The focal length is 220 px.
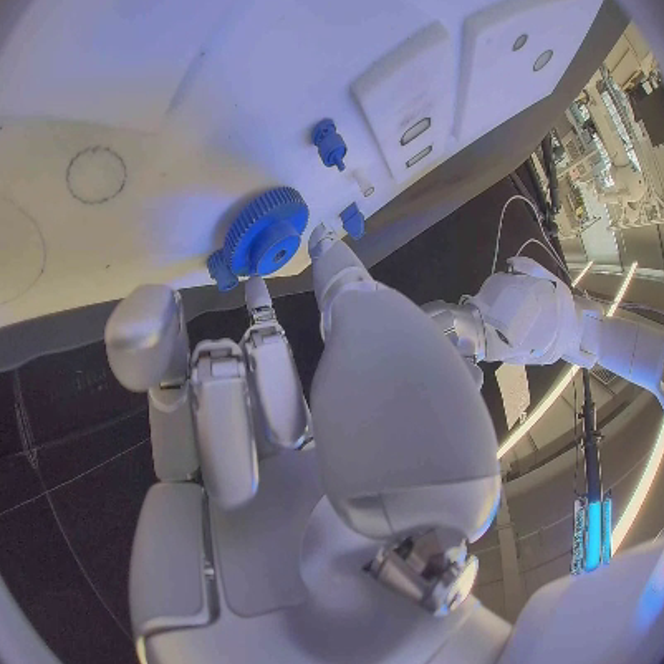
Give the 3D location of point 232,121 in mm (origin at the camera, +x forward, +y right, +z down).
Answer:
(67, -39, -66)

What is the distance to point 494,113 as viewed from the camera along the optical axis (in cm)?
13.0

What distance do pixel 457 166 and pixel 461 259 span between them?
560mm

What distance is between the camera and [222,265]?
143mm

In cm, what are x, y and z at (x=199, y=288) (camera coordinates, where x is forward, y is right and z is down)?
(18.1, -12.1, -3.1)

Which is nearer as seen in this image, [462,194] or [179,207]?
[179,207]

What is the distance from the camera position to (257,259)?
133 millimetres

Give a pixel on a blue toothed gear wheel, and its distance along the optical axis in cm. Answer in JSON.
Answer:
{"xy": [272, 232], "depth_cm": 12.9}

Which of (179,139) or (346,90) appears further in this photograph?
(346,90)

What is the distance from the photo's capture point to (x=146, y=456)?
431 millimetres

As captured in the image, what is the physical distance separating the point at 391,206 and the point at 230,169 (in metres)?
0.225

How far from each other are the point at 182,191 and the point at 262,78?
55mm

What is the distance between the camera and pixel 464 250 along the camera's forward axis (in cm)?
70.3

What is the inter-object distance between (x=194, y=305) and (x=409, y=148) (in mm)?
229

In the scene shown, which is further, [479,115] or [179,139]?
[479,115]

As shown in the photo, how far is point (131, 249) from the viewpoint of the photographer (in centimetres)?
8.6

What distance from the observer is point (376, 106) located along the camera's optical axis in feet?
0.285

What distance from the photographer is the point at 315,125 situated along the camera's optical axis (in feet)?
0.299
